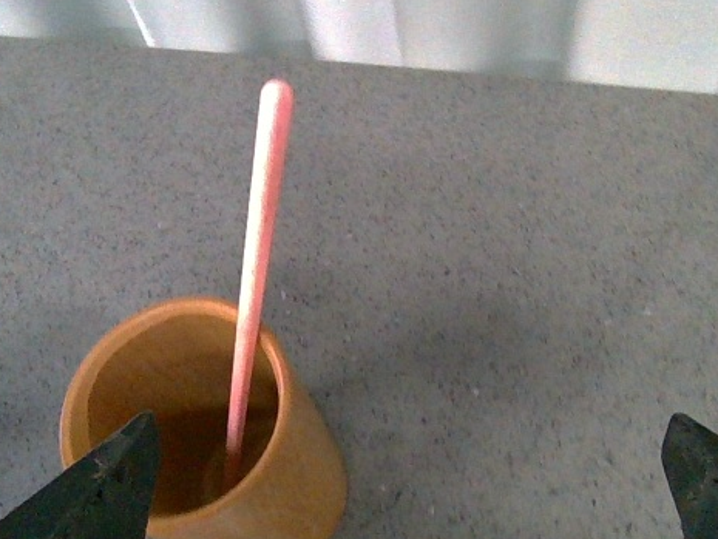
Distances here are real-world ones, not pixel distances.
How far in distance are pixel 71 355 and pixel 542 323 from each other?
279 millimetres

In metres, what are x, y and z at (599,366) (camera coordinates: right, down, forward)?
(0.128, 0.052, 0.327)

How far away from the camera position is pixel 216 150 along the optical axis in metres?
0.444

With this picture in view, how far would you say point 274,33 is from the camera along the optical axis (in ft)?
1.658

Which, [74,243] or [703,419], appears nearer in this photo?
[703,419]

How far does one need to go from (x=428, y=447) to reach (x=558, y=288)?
0.394 feet

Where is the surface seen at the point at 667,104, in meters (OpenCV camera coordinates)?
(0.208, -0.111, 0.419)

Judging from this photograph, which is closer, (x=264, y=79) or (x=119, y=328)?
(x=119, y=328)

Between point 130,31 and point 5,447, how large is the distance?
0.369m

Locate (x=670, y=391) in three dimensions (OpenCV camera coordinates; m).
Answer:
(0.161, 0.063, 0.316)

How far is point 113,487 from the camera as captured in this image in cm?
8.1

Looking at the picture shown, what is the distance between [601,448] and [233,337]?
194 mm

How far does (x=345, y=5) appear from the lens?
1.421 feet

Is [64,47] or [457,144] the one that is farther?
[64,47]

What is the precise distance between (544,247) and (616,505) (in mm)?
150

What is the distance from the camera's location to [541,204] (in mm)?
387

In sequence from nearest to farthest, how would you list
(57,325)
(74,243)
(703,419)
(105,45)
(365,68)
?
(703,419) < (57,325) < (74,243) < (365,68) < (105,45)

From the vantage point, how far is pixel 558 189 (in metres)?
0.392

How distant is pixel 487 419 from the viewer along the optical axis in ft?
1.044

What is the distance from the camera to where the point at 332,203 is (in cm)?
40.6

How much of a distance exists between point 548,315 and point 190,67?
0.341 m

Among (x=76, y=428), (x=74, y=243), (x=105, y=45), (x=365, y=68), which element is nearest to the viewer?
(x=76, y=428)

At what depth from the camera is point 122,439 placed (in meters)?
0.088
